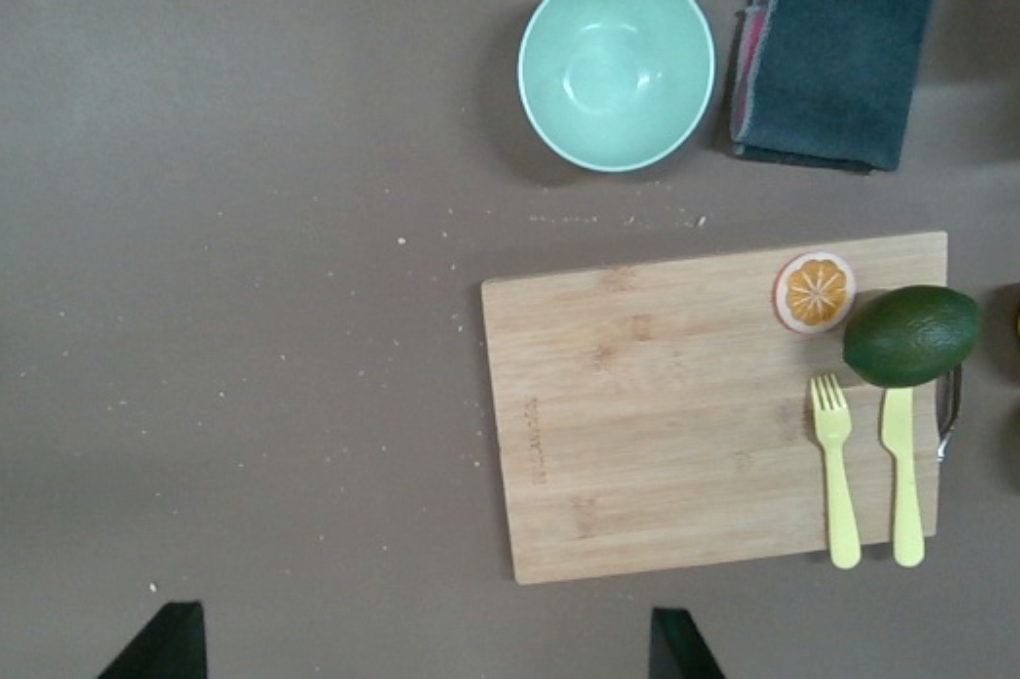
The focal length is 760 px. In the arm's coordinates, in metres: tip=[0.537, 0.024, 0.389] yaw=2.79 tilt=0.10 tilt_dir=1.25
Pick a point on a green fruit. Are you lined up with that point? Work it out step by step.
Green fruit: pixel (915, 332)
Where the gripper would land: (462, 315)
Offset right in the image ≈ 0.291 m
Offset up in the image ≈ -0.001 m
Image right, in the arm's axes = (cos(yaw), sin(yaw)) = (cos(2.79), sin(2.79)) = (-0.939, 0.344)
Image up, in the arm's axes = (-sin(yaw), cos(yaw)) = (-0.344, -0.939)
Move = offset right × image right + offset up × image up = 0.291 × (-0.939, 0.344) + (-0.001) × (-0.344, -0.939) = (-0.273, 0.101) m
Target = tip + move = (0.537, 0.024) + (-0.273, 0.101) = (0.264, 0.125) m
Distance to move = √((-0.273)² + 0.101²) = 0.291 m
Lined up (within 0.02 m)? 0.291 ≥ 0.02, so no
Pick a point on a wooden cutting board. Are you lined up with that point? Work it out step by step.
Wooden cutting board: pixel (650, 381)
Where the gripper would land: (462, 315)
Offset right in the image ≈ 0.135 m
Offset up in the image ≈ -0.046 m
Image right, in the arm's axes = (cos(yaw), sin(yaw)) = (cos(2.79), sin(2.79)) = (-0.939, 0.344)
Image up, in the arm's axes = (-sin(yaw), cos(yaw)) = (-0.344, -0.939)
Move = offset right × image right + offset up × image up = 0.135 × (-0.939, 0.344) + (-0.046) × (-0.344, -0.939) = (-0.111, 0.090) m
Target = tip + move = (0.537, 0.024) + (-0.111, 0.090) = (0.426, 0.114) m
Distance to move = √((-0.111)² + 0.090²) = 0.143 m
Lined up (within 0.02 m)? 0.143 ≥ 0.02, so no
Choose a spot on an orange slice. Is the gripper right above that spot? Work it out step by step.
Orange slice: pixel (816, 287)
Where the gripper would land: (462, 315)
Offset right in the image ≈ 0.248 m
Offset up in the image ≈ 0.022 m
Image right, in the arm's axes = (cos(yaw), sin(yaw)) = (cos(2.79), sin(2.79)) = (-0.939, 0.344)
Image up, in the arm's axes = (-sin(yaw), cos(yaw)) = (-0.344, -0.939)
Move = offset right × image right + offset up × image up = 0.248 × (-0.939, 0.344) + 0.022 × (-0.344, -0.939) = (-0.240, 0.065) m
Target = tip + move = (0.537, 0.024) + (-0.240, 0.065) = (0.297, 0.089) m
Distance to move = √((-0.240)² + 0.065²) = 0.249 m
Lined up (within 0.02 m)? 0.249 ≥ 0.02, so no
